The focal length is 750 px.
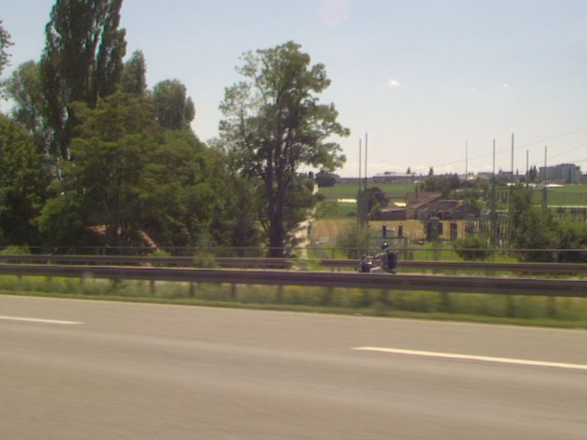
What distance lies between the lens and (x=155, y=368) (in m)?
8.94

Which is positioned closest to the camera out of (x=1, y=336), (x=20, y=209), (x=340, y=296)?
(x=1, y=336)

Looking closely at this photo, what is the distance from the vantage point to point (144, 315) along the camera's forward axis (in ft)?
50.1

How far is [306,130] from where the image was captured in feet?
174

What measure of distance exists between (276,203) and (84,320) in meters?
41.9

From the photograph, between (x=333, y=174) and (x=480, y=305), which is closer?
(x=480, y=305)

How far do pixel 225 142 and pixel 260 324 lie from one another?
1796 inches

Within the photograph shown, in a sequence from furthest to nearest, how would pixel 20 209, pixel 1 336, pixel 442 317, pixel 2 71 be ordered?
pixel 2 71, pixel 20 209, pixel 442 317, pixel 1 336

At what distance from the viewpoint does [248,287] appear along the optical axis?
18.3 meters

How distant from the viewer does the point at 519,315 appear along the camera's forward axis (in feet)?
44.6

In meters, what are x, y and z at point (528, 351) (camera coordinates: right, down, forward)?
(3.24, 1.74, 10.26)

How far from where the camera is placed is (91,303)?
18.2 meters

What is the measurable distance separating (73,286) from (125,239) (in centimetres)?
2704

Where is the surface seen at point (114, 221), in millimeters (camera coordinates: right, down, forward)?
(-10896, 122, 46653)

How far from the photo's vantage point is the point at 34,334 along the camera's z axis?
12219 mm

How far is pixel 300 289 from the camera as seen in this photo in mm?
18292

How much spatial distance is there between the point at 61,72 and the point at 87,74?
8.54ft

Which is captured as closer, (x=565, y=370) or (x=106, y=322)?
(x=565, y=370)

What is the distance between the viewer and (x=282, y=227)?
55.0m

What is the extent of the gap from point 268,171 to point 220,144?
19.2 ft

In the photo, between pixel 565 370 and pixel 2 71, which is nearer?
pixel 565 370

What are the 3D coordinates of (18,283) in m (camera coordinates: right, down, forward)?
(-7.78, 1.74, 21.62)

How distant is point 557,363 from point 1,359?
6.96 metres
